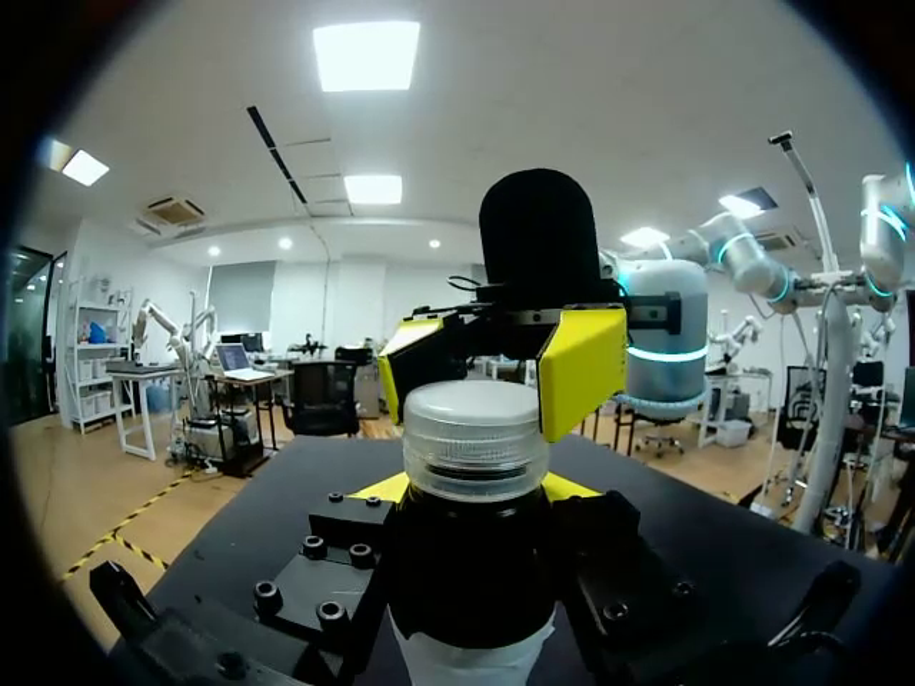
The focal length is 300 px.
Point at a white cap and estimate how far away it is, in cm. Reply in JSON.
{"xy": [475, 446], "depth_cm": 7.9}
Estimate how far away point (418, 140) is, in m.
1.854
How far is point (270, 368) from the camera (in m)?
2.175
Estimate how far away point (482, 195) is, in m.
2.802
